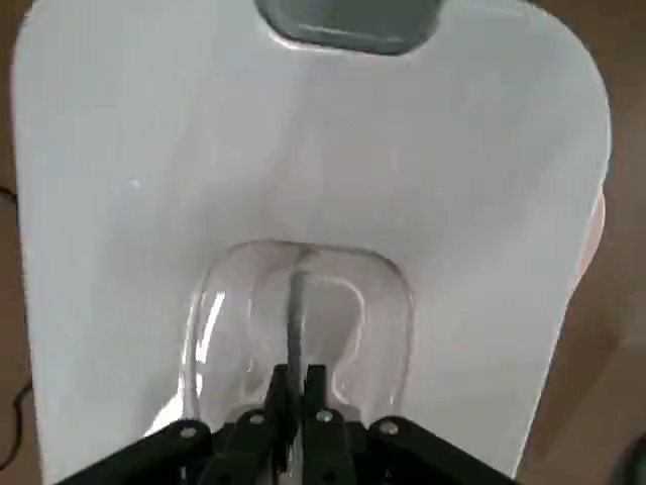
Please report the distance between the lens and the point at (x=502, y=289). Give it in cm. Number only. 20.3
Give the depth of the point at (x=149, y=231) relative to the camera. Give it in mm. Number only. 187
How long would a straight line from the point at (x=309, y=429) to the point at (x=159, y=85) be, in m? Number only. 0.150
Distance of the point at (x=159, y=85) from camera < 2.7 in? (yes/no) no
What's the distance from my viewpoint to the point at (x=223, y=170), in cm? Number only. 18.2
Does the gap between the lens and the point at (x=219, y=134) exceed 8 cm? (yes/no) yes
